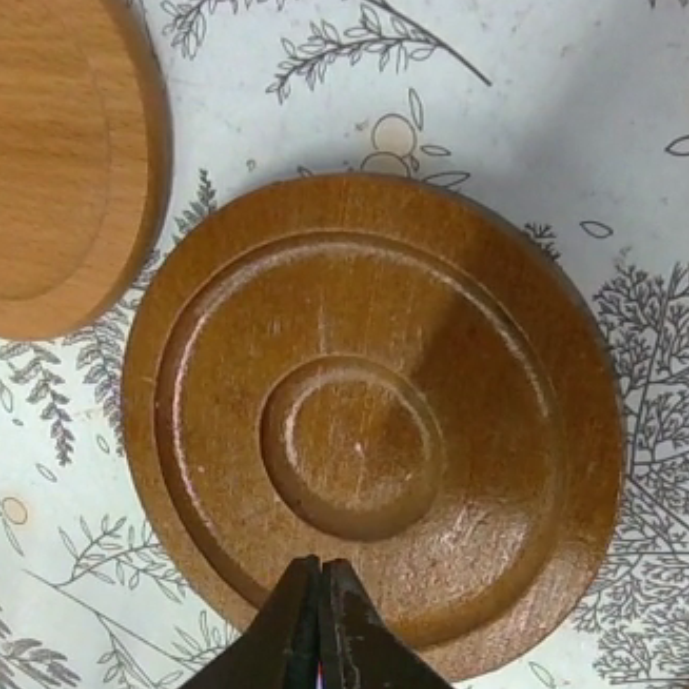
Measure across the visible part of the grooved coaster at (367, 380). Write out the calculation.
Actual size ≈ 10.6 cm
Edges: (126, 354), (619, 475)
Size in pixels = √((619 − 126)² + (475 − 354)²) = 508 px
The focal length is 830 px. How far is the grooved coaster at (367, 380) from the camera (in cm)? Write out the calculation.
Distance = focal length × actual size ÷ size in pixels = 830 × 10.6 ÷ 508 = 17.3 cm
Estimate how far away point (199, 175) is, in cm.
17.3
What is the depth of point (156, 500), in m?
0.192
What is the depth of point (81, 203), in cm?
17.9
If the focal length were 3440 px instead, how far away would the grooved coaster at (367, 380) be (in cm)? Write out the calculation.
Distance = focal length × actual size ÷ size in pixels = 3440 × 10.6 ÷ 508 = 71.8 cm
